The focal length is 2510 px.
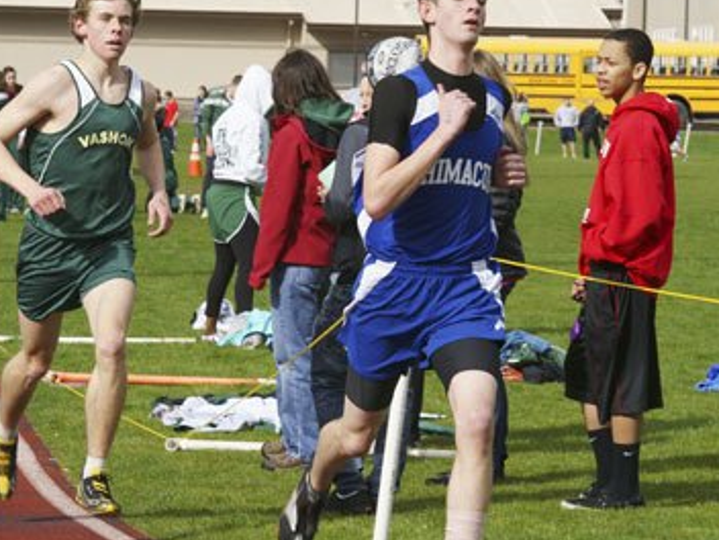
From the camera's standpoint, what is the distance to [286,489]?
466 inches

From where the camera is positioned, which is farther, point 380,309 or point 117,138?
point 117,138

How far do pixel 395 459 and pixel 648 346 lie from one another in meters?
2.22

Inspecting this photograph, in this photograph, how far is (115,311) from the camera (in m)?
10.4

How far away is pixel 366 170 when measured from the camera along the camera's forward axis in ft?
26.1

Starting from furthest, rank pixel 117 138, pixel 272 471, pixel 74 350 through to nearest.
pixel 74 350
pixel 272 471
pixel 117 138

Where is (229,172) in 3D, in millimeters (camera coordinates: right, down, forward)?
(-874, -654, 16904)

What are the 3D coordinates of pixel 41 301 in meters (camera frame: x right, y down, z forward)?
(-1.34, 0.13, 10.53)

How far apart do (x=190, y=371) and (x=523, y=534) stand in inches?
265

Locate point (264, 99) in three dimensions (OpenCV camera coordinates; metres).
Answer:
(-0.66, -1.18, 17.45)

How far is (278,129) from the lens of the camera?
11.9 m

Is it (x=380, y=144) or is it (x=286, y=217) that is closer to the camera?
(x=380, y=144)

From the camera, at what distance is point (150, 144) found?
1072cm

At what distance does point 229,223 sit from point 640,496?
251 inches

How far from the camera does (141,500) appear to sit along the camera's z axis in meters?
11.5

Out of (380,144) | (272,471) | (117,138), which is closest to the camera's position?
(380,144)

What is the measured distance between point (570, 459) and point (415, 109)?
17.6 feet

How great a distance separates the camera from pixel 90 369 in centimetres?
1685

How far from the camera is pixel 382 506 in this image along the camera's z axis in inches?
364

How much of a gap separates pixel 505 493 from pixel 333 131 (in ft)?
6.19

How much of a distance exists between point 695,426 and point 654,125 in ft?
12.6

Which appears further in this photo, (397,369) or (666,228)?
(666,228)

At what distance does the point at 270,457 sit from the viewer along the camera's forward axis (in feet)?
41.2
